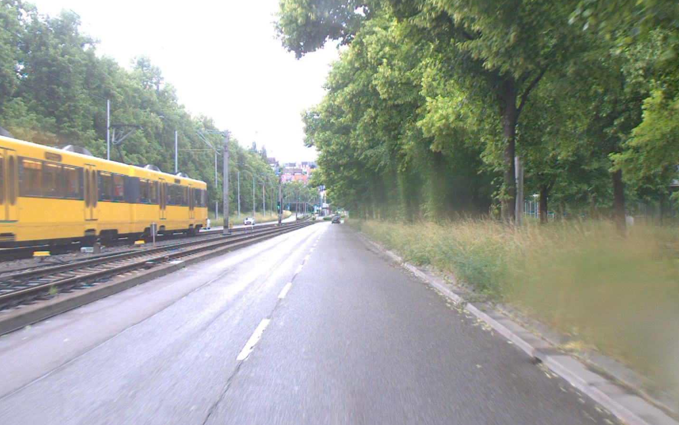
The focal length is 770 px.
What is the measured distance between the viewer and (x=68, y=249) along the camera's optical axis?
28973 millimetres

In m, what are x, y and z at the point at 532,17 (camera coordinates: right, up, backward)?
(2.95, 2.83, -11.72)

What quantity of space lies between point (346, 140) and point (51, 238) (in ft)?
78.8

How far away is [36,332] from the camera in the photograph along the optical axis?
972 centimetres

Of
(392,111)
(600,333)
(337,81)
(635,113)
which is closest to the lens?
(600,333)

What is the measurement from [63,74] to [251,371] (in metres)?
57.7

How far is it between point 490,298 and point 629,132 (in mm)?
13963

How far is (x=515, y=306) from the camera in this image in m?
10.8

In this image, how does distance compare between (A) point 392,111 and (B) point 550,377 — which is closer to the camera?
(B) point 550,377

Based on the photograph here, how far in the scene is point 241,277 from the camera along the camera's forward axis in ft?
59.4

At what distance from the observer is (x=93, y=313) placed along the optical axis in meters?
11.4

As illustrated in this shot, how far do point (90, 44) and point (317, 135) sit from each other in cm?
3188

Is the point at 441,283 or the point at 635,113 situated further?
the point at 635,113

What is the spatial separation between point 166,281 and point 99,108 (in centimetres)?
5456

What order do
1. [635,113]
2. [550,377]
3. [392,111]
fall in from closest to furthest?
[550,377] → [635,113] → [392,111]

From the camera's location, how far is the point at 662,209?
6195cm

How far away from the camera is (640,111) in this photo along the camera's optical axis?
76.6 ft

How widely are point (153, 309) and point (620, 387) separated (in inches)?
301

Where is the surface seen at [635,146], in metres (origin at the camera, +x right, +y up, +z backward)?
(9.23, 1.95, -23.81)

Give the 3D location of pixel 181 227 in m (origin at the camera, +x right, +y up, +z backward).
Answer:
(-9.25, -0.85, -45.45)

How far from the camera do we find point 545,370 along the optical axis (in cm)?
760

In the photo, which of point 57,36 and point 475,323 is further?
point 57,36

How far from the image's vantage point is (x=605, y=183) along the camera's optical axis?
124 feet
